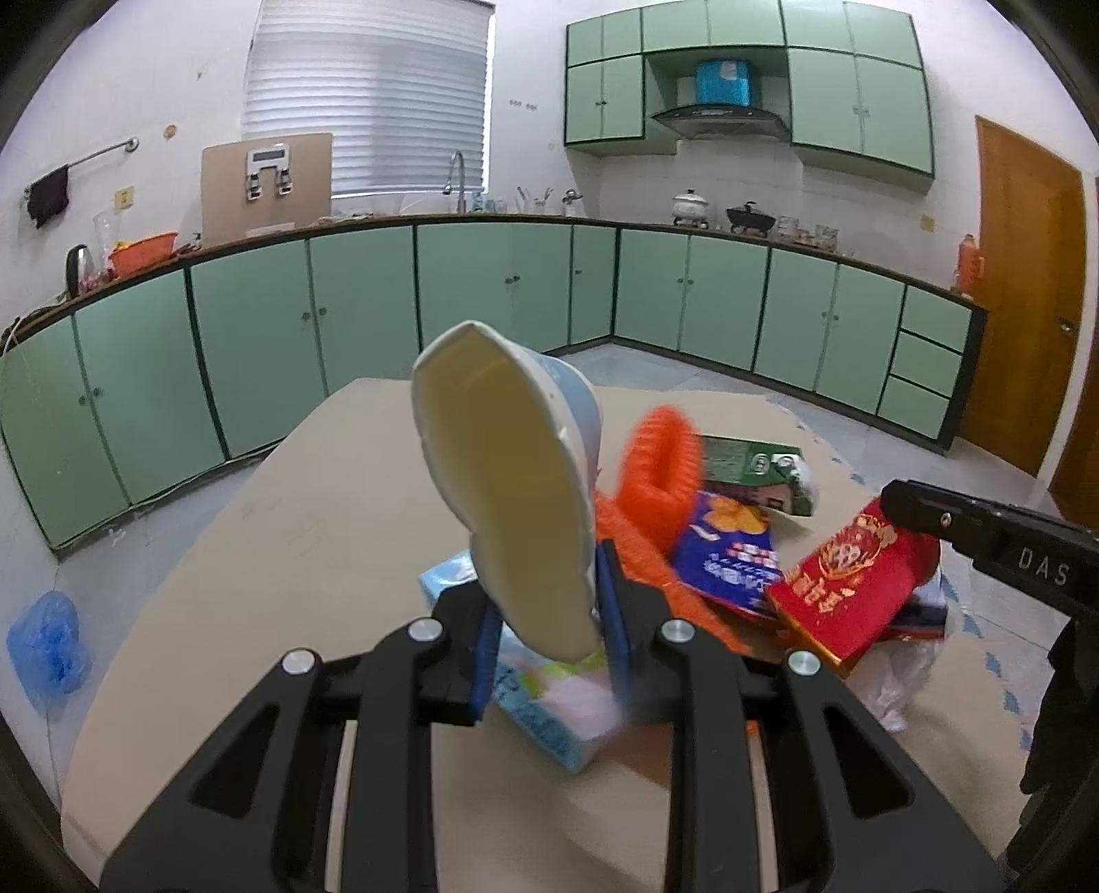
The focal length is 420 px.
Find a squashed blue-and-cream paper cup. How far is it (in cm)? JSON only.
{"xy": [508, 481], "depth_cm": 7.5}
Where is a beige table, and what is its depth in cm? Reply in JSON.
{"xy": [288, 549], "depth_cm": 24.3}
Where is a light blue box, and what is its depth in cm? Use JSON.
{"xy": [542, 708], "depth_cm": 13.6}
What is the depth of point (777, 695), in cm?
6.0
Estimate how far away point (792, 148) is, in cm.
151.9
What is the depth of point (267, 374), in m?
1.197
